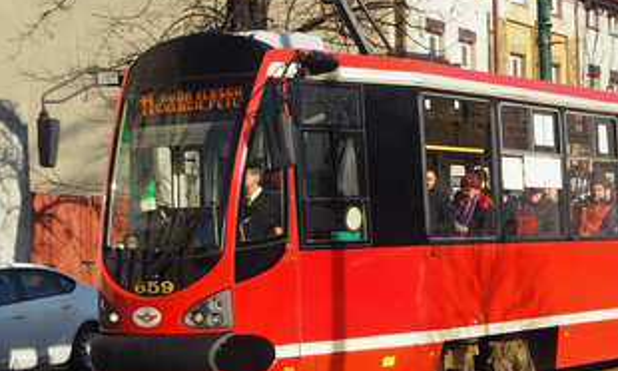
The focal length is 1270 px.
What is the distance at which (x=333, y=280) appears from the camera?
1025 cm

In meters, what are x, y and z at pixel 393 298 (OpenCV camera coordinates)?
(0.72, 0.96, 10.75)

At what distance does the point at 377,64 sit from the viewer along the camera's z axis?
10.9 m

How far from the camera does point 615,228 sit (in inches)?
551

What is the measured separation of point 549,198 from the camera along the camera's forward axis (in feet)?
42.4

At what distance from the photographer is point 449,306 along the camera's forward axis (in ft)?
37.1

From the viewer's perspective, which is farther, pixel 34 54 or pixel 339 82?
pixel 34 54

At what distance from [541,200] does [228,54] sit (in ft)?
13.7

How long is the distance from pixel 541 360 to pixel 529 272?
4.02ft

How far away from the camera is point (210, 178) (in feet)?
32.4

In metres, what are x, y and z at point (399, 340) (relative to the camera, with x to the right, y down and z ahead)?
(0.78, 1.32, 10.80)

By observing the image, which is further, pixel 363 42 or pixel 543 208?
pixel 363 42

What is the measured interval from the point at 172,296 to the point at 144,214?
76 centimetres

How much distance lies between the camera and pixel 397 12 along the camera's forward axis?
2233 centimetres

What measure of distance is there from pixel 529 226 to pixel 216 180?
402cm

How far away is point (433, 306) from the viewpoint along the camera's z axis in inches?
438

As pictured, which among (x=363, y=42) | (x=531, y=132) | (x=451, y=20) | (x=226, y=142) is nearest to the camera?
(x=226, y=142)

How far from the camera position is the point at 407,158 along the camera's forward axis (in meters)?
11.0

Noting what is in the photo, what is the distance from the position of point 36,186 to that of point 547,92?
80.3ft

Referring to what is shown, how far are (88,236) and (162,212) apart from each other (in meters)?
15.0

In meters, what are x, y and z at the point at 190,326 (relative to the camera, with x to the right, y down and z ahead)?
(-0.91, 1.08, 9.75)

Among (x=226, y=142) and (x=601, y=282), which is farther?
(x=601, y=282)

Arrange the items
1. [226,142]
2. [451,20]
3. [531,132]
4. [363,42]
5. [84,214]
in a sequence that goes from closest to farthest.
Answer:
[226,142], [531,132], [363,42], [84,214], [451,20]
